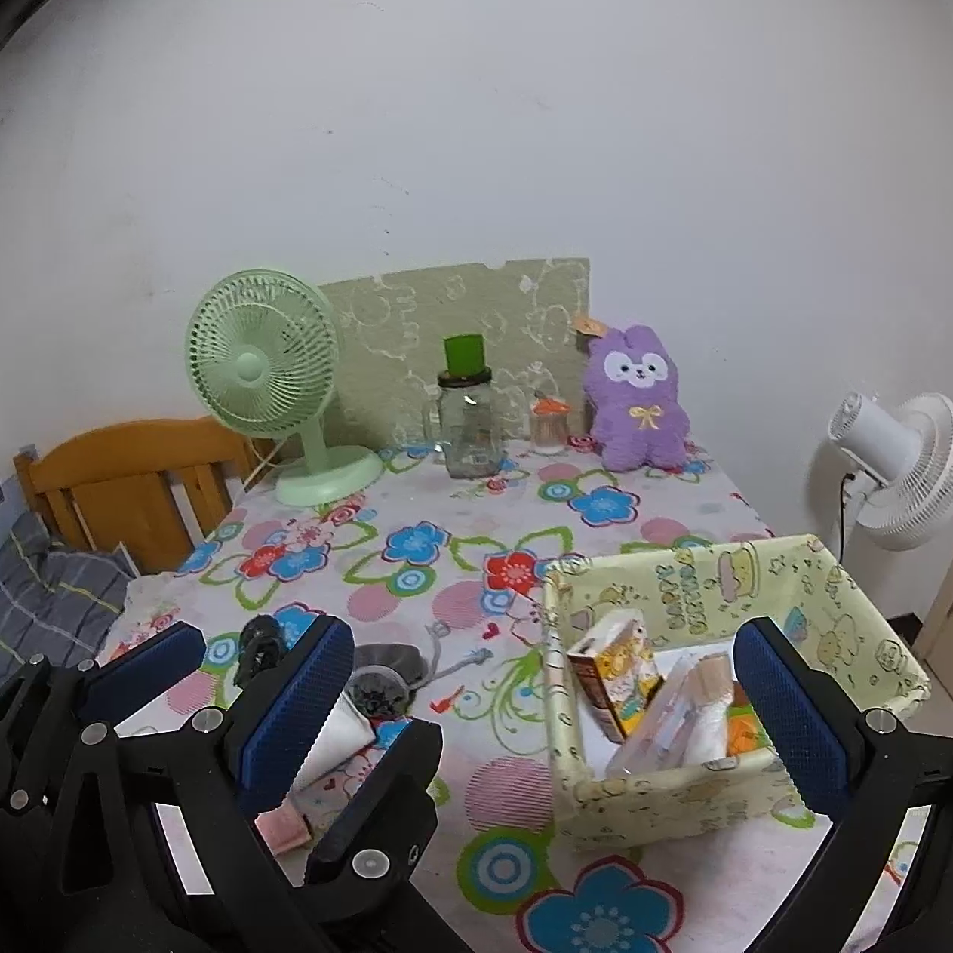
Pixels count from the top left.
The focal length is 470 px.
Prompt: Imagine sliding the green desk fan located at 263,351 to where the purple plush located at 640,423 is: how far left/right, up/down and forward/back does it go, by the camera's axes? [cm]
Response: 44.7 centimetres to the right; 6.9 centimetres down; 15.8 centimetres forward

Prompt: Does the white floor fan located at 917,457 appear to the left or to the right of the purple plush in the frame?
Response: right

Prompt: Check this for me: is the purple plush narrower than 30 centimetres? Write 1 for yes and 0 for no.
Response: 1

